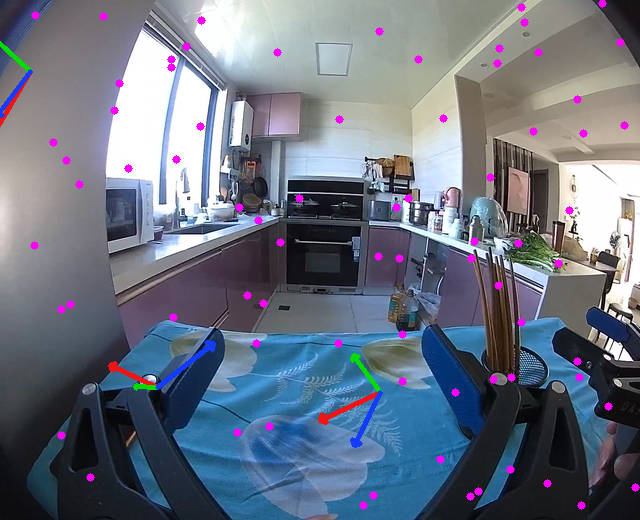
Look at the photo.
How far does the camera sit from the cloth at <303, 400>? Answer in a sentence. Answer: From the viewpoint of this photo, the cloth at <303, 400> is 0.27 m away.
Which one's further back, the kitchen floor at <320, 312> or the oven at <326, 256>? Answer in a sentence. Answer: Of the pair the kitchen floor at <320, 312> and the oven at <326, 256>, the one farther out is the oven.
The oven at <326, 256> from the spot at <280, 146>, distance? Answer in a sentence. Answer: The 3D distance between the oven at <326, 256> and the spot at <280, 146> comes to 1.44 m.
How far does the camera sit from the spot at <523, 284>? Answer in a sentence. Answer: Measured from the camera, the spot at <523, 284> is 0.69 m away.
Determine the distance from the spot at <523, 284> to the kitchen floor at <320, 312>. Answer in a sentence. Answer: Taking depth into account, the spot at <523, 284> and the kitchen floor at <320, 312> are 1.71 m apart.
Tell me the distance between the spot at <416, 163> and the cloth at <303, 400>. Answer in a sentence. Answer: A string stretched from the spot at <416, 163> to the cloth at <303, 400> would measure 3.00 m.
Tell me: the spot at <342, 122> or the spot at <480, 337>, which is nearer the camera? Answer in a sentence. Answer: Out of the spot at <342, 122> and the spot at <480, 337>, closest to the camera is the spot at <480, 337>.
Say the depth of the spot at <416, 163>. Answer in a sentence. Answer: Along the camera's viewing axis, the spot at <416, 163> is 2.69 m out.
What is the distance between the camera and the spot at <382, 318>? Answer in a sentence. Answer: In this image, the depth of the spot at <382, 318> is roughly 2.08 m.
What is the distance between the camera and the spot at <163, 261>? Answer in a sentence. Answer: Seen from the camera, the spot at <163, 261> lies at a depth of 0.62 m.
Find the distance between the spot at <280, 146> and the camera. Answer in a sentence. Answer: The distance between the camera and the spot at <280, 146> comes out to 2.72 m.
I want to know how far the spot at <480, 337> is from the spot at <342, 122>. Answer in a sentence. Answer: Going straight from the spot at <480, 337> to the spot at <342, 122> covers 2.95 m.
